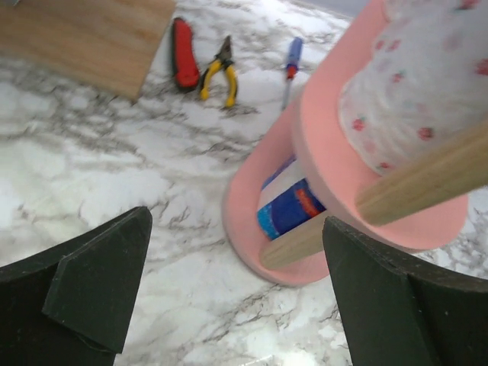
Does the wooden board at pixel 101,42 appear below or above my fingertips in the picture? above
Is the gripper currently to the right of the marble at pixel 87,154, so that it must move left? yes
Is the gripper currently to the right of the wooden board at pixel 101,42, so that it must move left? yes
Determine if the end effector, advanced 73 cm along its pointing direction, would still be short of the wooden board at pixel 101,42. no
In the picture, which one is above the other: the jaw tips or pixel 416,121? pixel 416,121
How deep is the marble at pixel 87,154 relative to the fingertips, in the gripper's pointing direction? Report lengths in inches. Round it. 7 in
